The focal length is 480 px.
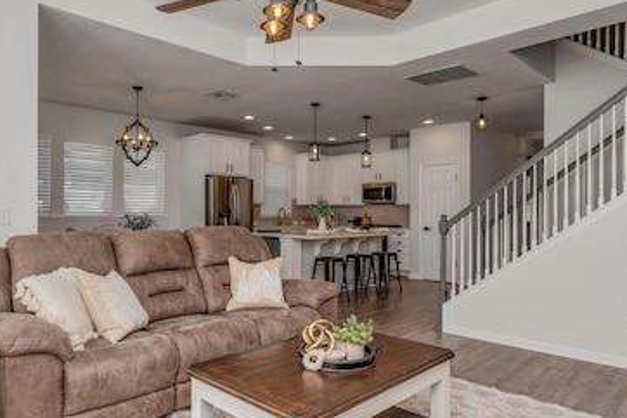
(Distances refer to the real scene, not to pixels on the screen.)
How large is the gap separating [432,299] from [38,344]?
564 cm

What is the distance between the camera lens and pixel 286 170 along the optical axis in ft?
33.1

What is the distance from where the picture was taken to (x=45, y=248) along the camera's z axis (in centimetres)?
282

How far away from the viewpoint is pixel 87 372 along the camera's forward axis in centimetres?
225

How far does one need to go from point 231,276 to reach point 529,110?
5.90m

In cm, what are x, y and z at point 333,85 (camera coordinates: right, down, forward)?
(20, -147, 597)

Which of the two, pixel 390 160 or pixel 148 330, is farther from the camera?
pixel 390 160

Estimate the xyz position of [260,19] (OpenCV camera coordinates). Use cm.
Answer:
(-52, -175, 458)

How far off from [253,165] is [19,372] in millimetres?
7051

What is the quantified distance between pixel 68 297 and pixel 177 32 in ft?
9.01

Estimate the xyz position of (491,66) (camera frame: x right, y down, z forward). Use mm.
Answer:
(1810, -1464, 5352)

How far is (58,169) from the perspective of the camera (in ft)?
21.4

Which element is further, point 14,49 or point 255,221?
point 255,221

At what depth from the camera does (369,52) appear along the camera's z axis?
5.16m

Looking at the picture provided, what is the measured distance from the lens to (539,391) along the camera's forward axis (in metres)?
3.37

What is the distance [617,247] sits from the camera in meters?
4.06

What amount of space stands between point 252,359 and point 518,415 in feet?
5.55

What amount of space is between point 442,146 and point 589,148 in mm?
4320

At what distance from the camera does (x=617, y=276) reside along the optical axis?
406 cm

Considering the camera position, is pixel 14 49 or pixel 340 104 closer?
pixel 14 49

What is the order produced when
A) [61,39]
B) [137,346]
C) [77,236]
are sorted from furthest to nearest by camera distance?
[61,39], [77,236], [137,346]

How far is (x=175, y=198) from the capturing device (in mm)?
7921

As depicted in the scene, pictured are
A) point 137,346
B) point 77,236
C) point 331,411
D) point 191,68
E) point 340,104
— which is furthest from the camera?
point 340,104
